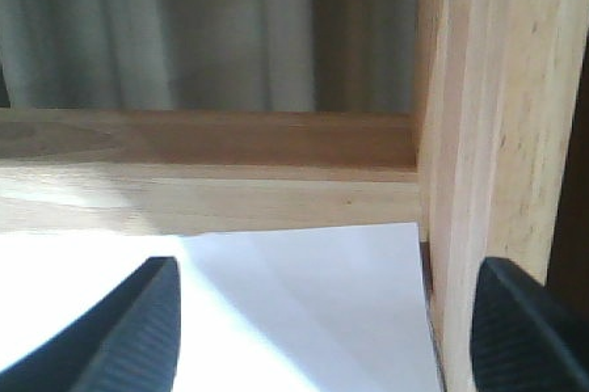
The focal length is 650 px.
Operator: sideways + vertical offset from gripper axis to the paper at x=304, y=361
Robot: 0.9 centimetres to the left, 10.3 centimetres down
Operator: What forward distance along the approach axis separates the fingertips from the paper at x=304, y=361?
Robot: 10.9 centimetres
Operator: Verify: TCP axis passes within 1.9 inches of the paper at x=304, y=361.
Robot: no
